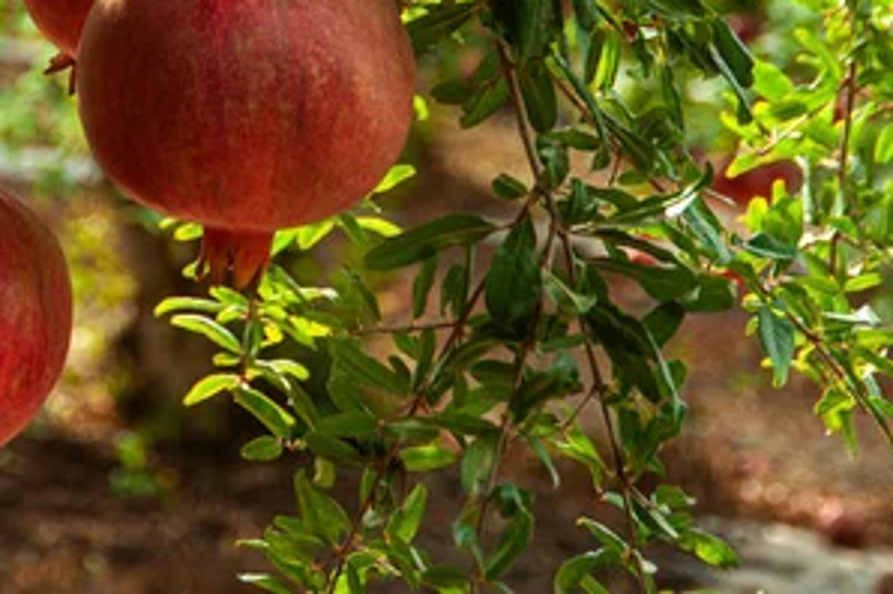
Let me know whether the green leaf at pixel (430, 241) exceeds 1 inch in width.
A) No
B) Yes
A) No
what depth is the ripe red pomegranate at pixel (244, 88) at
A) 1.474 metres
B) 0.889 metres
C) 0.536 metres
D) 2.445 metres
B) 0.889 metres
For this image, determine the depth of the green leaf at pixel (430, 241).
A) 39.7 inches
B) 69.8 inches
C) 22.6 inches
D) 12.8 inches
A) 39.7 inches
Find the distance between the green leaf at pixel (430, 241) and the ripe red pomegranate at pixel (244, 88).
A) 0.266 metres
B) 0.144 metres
B) 0.144 metres
